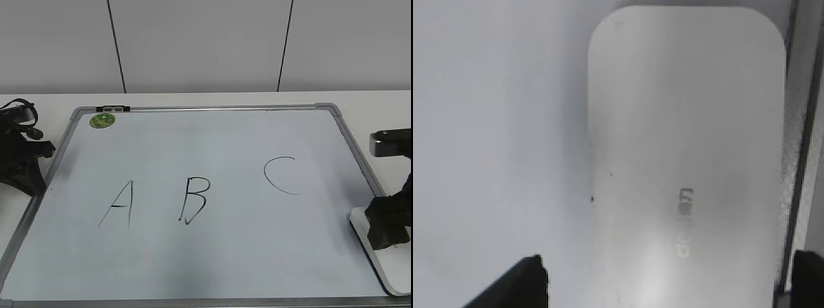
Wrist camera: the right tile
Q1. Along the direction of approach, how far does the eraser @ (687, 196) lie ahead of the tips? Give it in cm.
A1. 2.9 centimeters

